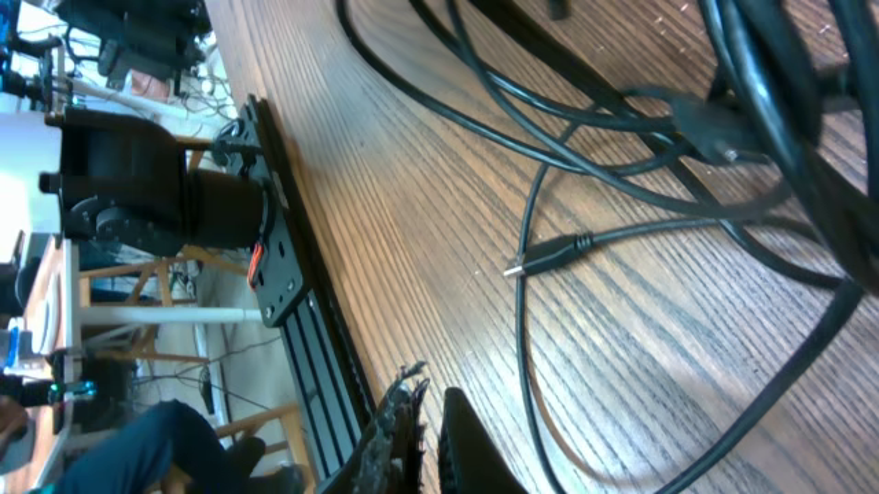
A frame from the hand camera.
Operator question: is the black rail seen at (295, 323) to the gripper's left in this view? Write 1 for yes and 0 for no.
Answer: 1
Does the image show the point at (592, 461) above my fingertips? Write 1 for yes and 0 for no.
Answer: 0.
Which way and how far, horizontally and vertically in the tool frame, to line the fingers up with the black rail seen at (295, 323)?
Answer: Go 11.3 cm left and 13.4 cm down.
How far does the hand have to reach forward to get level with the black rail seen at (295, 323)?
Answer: Something like 22.5 cm.
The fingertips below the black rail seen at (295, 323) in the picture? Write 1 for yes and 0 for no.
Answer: 1.
